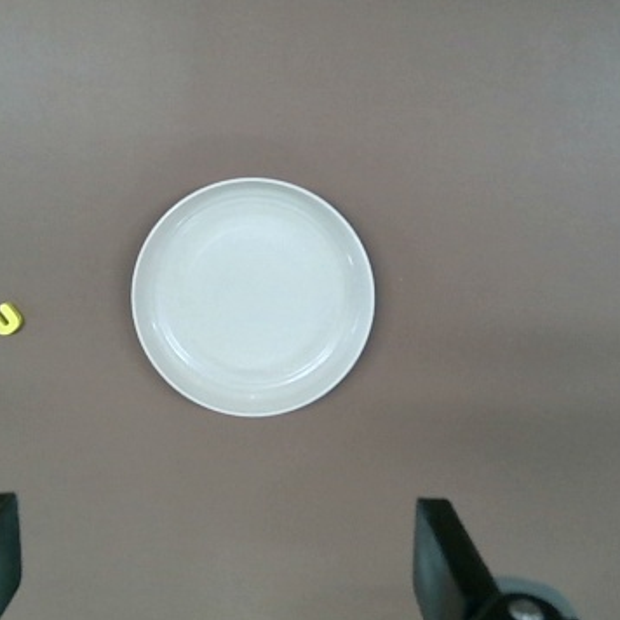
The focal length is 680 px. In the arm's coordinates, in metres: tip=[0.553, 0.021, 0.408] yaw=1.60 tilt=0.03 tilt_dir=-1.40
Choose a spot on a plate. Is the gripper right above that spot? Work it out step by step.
Plate: at (253, 286)
Going straight down, the gripper lands at: (264, 280)
Error right in the picture ≈ -0.009 m
Error up in the picture ≈ -0.006 m
Picture right, in the arm's axes = (cos(yaw), sin(yaw)) = (cos(1.60), sin(1.60)) = (-0.029, 1.000)
Picture up, in the arm's axes = (-sin(yaw), cos(yaw)) = (-1.000, -0.029)
Move = error right × picture right + error up × picture up = -0.009 × (-0.029, 1.000) + (-0.006) × (-1.000, -0.029) = (0.006, -0.009) m
New position = tip + move = (0.553, 0.021) + (0.006, -0.009) = (0.559, 0.012) m
Distance to move = √(0.006² + (-0.009)²) = 0.011 m
Lined up (within 0.02 m)? 0.011 < 0.02, so yes
